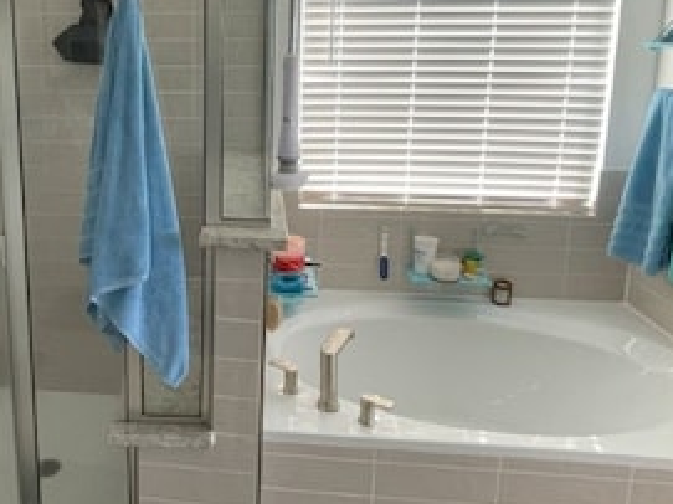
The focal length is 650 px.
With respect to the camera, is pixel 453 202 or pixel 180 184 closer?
pixel 180 184

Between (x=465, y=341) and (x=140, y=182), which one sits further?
(x=465, y=341)

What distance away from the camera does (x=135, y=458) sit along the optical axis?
1.69 m

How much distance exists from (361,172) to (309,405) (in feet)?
3.54

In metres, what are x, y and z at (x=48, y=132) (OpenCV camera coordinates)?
(-0.75, -0.31, 1.56)

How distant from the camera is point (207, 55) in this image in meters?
1.39

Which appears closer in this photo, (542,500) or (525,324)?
(542,500)

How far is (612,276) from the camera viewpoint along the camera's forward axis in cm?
286

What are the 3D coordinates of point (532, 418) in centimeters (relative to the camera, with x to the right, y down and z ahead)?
(65, 57, 270)

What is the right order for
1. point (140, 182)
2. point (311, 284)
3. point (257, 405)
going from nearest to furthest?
1. point (140, 182)
2. point (257, 405)
3. point (311, 284)

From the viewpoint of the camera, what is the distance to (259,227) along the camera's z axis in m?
1.52

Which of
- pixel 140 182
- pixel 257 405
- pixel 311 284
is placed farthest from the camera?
pixel 311 284

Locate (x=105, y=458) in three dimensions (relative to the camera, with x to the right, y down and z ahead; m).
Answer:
(-0.71, 0.62, 1.98)

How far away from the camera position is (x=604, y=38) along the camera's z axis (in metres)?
2.62

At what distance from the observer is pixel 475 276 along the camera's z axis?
273cm

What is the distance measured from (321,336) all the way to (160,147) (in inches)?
52.0

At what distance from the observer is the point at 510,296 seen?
2.79 meters

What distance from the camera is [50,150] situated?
1.57 m

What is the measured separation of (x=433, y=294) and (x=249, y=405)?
127cm

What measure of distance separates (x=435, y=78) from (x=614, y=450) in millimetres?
1373

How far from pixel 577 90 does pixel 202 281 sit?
5.79ft

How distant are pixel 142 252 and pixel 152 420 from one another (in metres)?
0.52

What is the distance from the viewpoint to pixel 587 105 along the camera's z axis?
2688 millimetres
